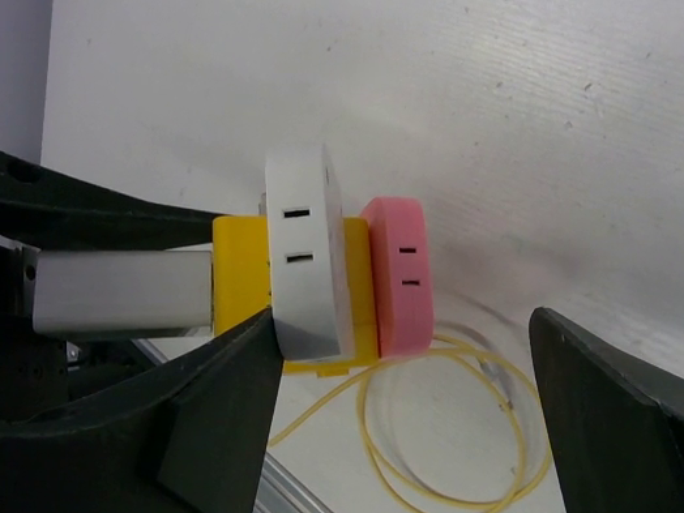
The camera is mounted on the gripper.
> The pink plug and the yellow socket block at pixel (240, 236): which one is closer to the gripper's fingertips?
the pink plug
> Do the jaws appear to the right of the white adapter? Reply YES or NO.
YES
